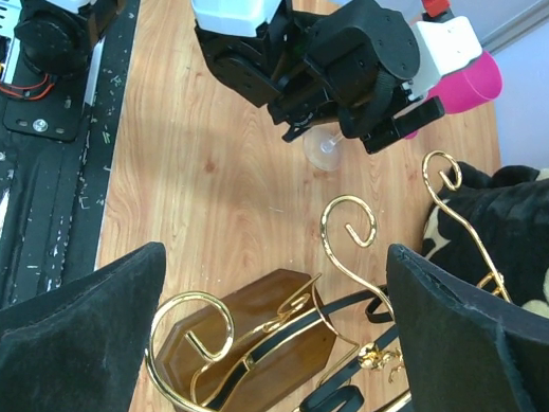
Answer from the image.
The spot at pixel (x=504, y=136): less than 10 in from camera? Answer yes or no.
No.
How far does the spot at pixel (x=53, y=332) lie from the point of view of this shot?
Roughly 3.2 in.
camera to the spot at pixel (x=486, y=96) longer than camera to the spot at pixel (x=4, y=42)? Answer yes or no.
Yes.
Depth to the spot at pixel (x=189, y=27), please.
Roughly 22.4 in.
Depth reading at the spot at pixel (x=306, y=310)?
Roughly 19.8 in.
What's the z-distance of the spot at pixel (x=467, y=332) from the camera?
Roughly 3.2 in.
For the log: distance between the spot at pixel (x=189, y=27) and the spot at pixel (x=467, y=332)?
Roughly 22.8 in.
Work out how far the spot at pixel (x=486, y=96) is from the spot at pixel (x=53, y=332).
Roughly 25.0 in.
